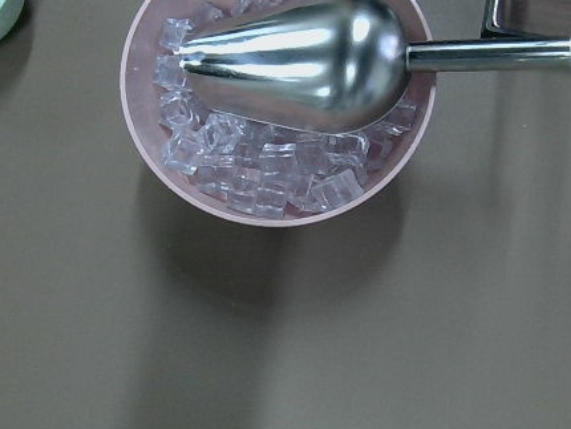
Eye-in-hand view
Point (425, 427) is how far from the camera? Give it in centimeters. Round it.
43 cm, roughly.
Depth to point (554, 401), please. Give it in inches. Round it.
It's about 17 in away.
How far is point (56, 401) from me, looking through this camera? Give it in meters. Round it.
It's roughly 0.44 m from the lens.
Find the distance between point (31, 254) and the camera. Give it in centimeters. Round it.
Approximately 47 cm.
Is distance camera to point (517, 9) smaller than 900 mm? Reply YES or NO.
YES
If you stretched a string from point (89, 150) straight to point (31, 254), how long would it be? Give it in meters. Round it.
Just about 0.09 m.
